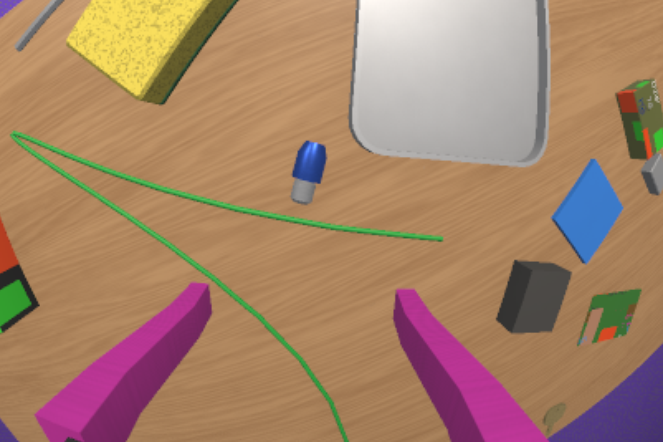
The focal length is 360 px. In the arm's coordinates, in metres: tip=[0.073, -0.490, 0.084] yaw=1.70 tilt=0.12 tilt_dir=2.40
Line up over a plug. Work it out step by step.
Plug: at (308, 171)
Going straight down, the gripper lands at: (298, 254)
Error right in the picture ≈ 0.005 m
Error up in the picture ≈ 0.055 m
Picture right, in the arm's axes = (cos(yaw), sin(yaw)) = (cos(1.70), sin(1.70)) = (-0.129, 0.992)
Picture up, in the arm's axes = (-sin(yaw), cos(yaw)) = (-0.992, -0.129)
Move = error right · picture right + error up · picture up = 0.005 · (-0.129, 0.992) + 0.055 · (-0.992, -0.129) = (-0.055, -0.002) m
Goal = tip + move = (0.073, -0.490) + (-0.055, -0.002) = (0.018, -0.492) m
Distance to move = √((-0.055)² + (-0.002)²) = 0.055 m
Lined up to begin with (within 0.02 m)? 0.055 ≥ 0.02, so no
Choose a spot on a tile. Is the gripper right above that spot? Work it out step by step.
Tile: at (587, 212)
Going straight down, the gripper lands at: (298, 254)
Error right in the picture ≈ 0.227 m
Error up in the picture ≈ 0.022 m
Picture right, in the arm's axes = (cos(yaw), sin(yaw)) = (cos(1.70), sin(1.70)) = (-0.129, 0.992)
Picture up, in the arm's axes = (-sin(yaw), cos(yaw)) = (-0.992, -0.129)
Move = error right · picture right + error up · picture up = 0.227 · (-0.129, 0.992) + 0.022 · (-0.992, -0.129) = (-0.051, 0.222) m
Goal = tip + move = (0.073, -0.490) + (-0.051, 0.222) = (0.022, -0.268) m
Distance to move = √((-0.051)² + 0.222²) = 0.228 m
Lined up (within 0.02 m)? 0.228 ≥ 0.02, so no
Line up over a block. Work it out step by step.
Block: at (533, 297)
Going straight down, the gripper lands at: (298, 254)
Error right in the picture ≈ 0.163 m
Error up in the picture ≈ -0.033 m
Picture right, in the arm's axes = (cos(yaw), sin(yaw)) = (cos(1.70), sin(1.70)) = (-0.129, 0.992)
Picture up, in the arm's axes = (-sin(yaw), cos(yaw)) = (-0.992, -0.129)
Move = error right · picture right + error up · picture up = 0.163 · (-0.129, 0.992) + (-0.033) · (-0.992, -0.129) = (0.012, 0.166) m
Goal = tip + move = (0.073, -0.490) + (0.012, 0.166) = (0.085, -0.324) m
Distance to move = √(0.012² + 0.166²) = 0.166 m
Lined up to begin with (within 0.02 m)? 0.166 ≥ 0.02, so no
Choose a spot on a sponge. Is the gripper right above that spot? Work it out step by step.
Sponge: at (162, 5)
Going straight down, the gripper lands at: (298, 254)
Error right in the picture ≈ -0.075 m
Error up in the picture ≈ 0.144 m
Picture right, in the arm's axes = (cos(yaw), sin(yaw)) = (cos(1.70), sin(1.70)) = (-0.129, 0.992)
Picture up, in the arm's axes = (-sin(yaw), cos(yaw)) = (-0.992, -0.129)
Move = error right · picture right + error up · picture up = -0.075 · (-0.129, 0.992) + 0.144 · (-0.992, -0.129) = (-0.133, -0.093) m
Goal = tip + move = (0.073, -0.490) + (-0.133, -0.093) = (-0.060, -0.583) m
Distance to move = √((-0.133)² + (-0.093)²) = 0.162 m
Lined up (within 0.02 m)? 0.162 ≥ 0.02, so no
